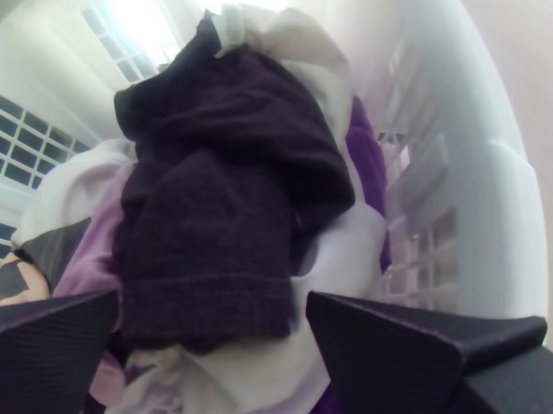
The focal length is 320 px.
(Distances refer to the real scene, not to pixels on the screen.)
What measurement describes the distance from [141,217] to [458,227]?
14.9 centimetres

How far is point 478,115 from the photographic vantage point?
0.113m

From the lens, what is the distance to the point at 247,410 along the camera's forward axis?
0.450 feet

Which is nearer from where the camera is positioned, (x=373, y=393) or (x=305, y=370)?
(x=373, y=393)

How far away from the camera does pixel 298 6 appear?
0.809ft

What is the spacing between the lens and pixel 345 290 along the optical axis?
0.156 meters

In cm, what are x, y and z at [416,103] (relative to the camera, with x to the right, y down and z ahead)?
(9.0, -6.4, 18.2)

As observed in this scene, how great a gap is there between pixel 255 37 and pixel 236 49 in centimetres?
1.8

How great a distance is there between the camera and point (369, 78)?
0.877 feet

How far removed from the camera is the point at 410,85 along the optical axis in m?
0.188

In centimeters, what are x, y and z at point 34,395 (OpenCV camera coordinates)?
(-5.1, 4.2, 4.7)

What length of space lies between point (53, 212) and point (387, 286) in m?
0.271

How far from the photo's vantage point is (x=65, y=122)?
1.035 feet

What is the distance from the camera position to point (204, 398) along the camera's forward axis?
0.463 feet

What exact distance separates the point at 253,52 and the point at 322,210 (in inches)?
5.26

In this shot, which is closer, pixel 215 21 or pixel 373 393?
pixel 373 393

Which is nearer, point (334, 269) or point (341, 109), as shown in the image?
point (334, 269)
